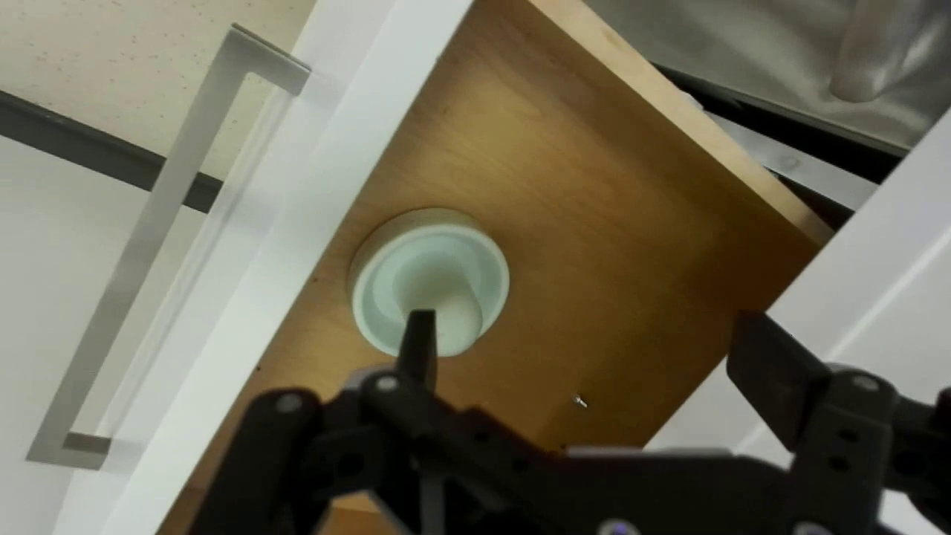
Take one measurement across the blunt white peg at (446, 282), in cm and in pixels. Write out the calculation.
Real size ≈ 10.2 cm
Opposite edges: (349, 279), (509, 284)
Size in the image = sqrt((509 - 349)^2 + (284 - 279)^2) = 160 px
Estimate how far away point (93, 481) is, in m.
0.290
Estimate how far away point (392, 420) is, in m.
0.104
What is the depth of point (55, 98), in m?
0.878
